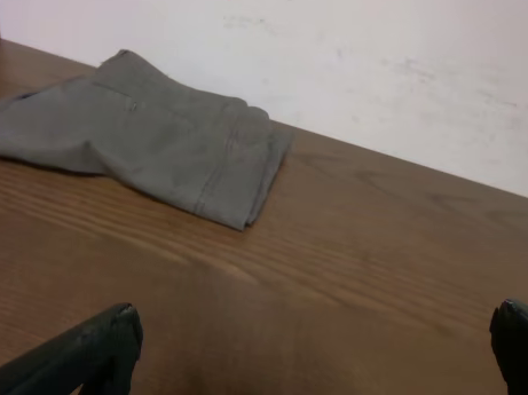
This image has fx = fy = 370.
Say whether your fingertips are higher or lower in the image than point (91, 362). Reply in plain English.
In the image, the fingertips appear higher than point (91, 362).
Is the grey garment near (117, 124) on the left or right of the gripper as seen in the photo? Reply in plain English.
For the grey garment, it's left.
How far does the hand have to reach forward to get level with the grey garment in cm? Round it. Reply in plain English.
32 cm.
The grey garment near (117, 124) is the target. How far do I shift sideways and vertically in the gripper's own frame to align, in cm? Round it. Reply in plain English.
The gripper should go 21 cm left and 4 cm down.
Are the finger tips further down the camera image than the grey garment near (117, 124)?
Yes.
